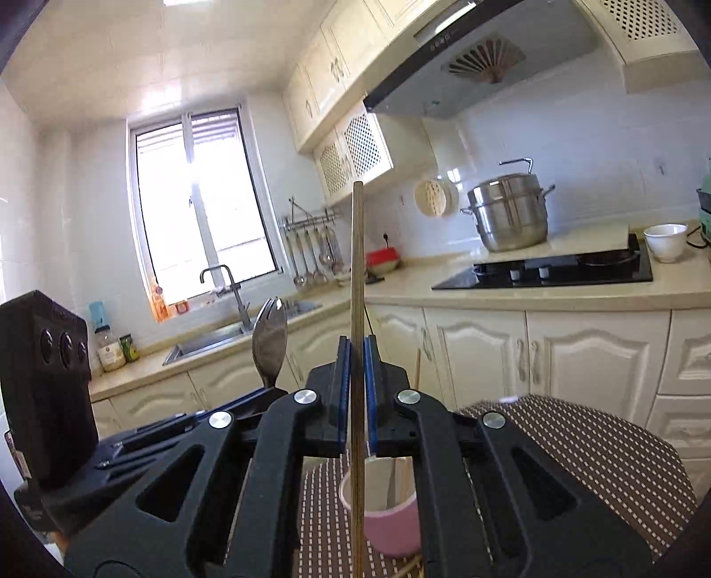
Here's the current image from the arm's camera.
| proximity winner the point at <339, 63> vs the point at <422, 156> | The point at <339, 63>. |
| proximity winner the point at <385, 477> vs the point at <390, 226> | The point at <385, 477>. |
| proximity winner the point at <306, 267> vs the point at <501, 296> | The point at <501, 296>. |
